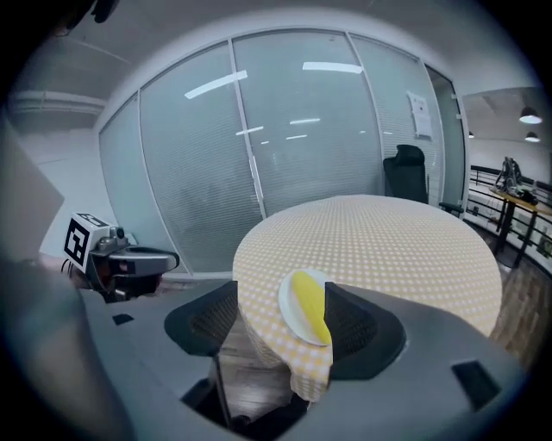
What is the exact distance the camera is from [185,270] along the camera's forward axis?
1.377m

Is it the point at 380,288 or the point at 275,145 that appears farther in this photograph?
the point at 275,145

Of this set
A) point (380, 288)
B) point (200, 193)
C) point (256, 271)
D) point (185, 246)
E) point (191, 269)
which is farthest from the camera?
point (191, 269)

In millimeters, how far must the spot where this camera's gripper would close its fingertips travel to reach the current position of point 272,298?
186

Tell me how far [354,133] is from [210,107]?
116.1 centimetres

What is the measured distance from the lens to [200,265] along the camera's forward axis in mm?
1327

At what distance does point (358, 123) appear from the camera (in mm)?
795

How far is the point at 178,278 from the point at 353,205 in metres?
2.057

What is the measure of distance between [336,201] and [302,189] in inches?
11.65

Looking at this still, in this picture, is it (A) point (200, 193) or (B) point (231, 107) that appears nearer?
(B) point (231, 107)

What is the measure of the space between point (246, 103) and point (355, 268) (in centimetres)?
119.7

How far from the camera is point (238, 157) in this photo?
931 mm

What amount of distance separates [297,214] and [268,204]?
0.399 m

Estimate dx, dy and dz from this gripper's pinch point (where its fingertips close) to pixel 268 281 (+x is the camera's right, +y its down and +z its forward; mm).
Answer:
(-12, 98, 198)

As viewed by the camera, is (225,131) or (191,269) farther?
(191,269)

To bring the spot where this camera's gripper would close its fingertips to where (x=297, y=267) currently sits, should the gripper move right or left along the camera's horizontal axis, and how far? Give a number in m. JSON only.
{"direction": "right", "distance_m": 0.061}

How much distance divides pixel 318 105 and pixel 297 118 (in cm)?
20.4

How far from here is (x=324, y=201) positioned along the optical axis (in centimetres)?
85.4

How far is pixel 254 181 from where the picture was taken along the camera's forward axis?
994mm

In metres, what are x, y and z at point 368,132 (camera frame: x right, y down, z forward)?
(0.747, -0.715, 0.810)

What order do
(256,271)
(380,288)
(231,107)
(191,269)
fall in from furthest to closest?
(191,269) > (231,107) > (256,271) > (380,288)

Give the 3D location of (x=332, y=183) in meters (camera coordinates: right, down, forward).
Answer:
(0.447, -0.297, 0.976)

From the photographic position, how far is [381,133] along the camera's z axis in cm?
79.1

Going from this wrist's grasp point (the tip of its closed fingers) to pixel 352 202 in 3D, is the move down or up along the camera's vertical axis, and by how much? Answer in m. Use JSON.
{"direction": "up", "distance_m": 0.158}

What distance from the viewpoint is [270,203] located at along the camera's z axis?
1057mm

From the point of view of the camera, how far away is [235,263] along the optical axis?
0.402 meters

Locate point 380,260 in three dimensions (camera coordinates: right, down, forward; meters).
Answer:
(0.263, 0.102, 0.271)
